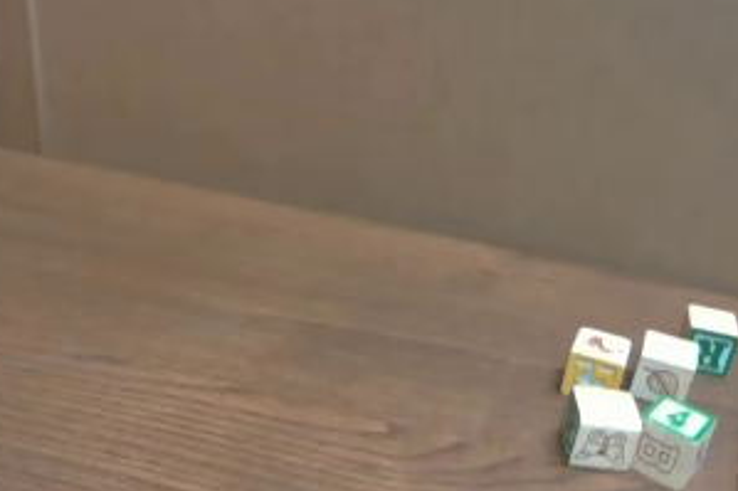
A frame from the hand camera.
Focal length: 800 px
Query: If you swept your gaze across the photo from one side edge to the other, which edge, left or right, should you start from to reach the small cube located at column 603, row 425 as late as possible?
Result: left
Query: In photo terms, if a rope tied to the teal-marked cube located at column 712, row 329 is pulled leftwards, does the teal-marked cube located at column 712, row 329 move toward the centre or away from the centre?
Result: toward the centre
